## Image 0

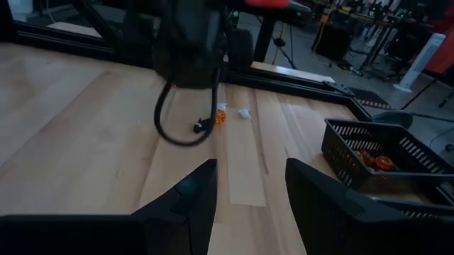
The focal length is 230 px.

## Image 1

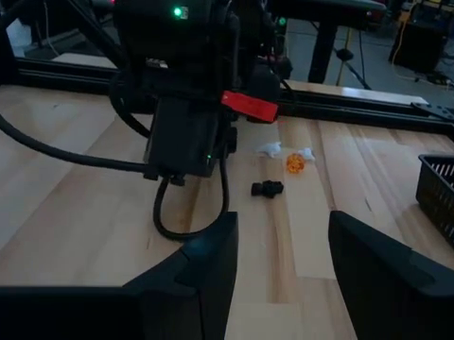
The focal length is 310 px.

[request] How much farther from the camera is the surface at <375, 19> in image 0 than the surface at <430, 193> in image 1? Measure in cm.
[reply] 331.8 centimetres
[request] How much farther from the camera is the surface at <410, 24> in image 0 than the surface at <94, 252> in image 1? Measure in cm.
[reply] 323.0 centimetres
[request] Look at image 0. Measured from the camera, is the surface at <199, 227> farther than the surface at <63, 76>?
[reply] no
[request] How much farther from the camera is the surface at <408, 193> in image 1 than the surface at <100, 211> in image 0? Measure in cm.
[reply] 13.7 centimetres
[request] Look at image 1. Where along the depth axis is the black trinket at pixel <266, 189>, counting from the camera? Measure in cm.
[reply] roughly 32.2 centimetres
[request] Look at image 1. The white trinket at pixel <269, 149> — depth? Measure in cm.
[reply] roughly 40.3 centimetres
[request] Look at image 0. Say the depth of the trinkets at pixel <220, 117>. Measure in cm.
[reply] roughly 36.9 centimetres
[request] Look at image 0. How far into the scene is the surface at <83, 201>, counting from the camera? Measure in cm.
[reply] roughly 21.3 centimetres
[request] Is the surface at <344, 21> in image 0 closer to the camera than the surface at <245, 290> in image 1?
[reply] no
